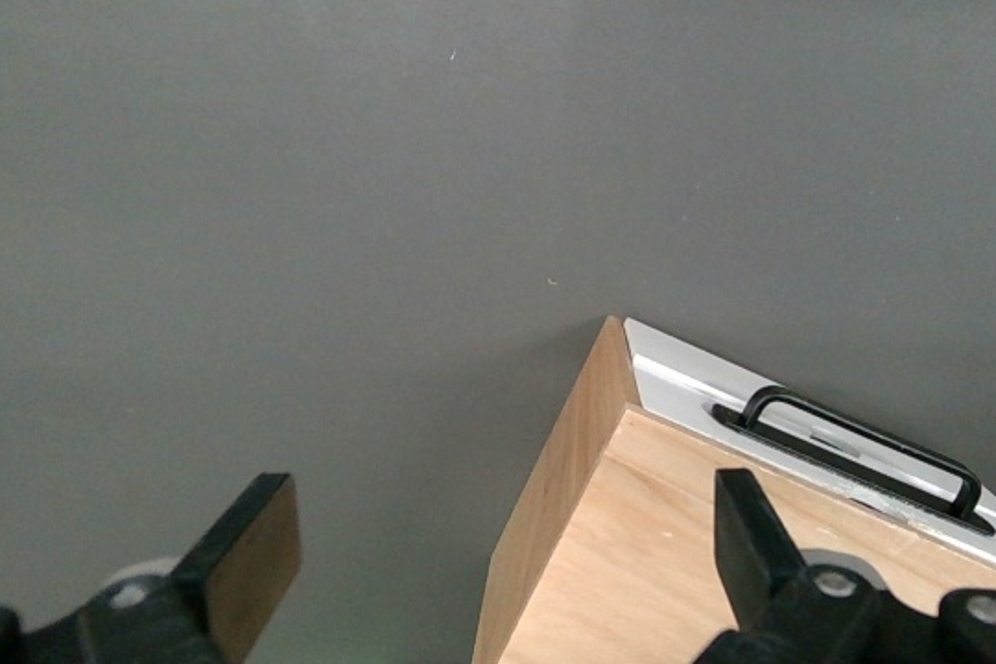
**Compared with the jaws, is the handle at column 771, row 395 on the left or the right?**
Right.

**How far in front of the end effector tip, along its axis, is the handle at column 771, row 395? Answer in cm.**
28.9 centimetres.

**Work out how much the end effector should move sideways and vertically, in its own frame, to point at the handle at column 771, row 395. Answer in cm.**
15.0 centimetres to the right; 5.8 centimetres down.

